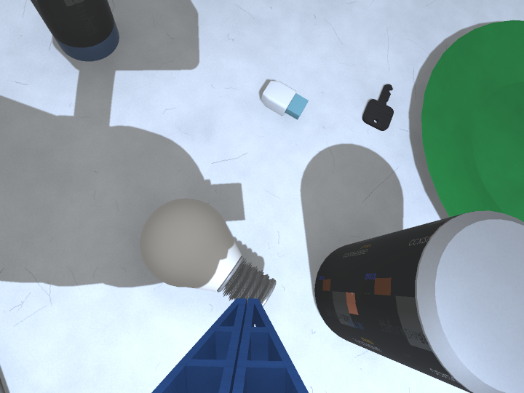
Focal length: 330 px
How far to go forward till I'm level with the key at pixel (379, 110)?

16.9 centimeters

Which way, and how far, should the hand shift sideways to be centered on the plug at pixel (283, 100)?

right: 1.6 centimeters

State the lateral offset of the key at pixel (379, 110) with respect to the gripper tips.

right: 9.5 centimeters

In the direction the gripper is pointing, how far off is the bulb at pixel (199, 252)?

4.9 centimeters

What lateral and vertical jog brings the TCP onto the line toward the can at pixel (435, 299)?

right: 6.3 centimeters / up: 1.1 centimeters

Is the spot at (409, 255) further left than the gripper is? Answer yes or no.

no

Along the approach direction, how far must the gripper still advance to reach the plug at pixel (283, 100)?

14.3 centimeters

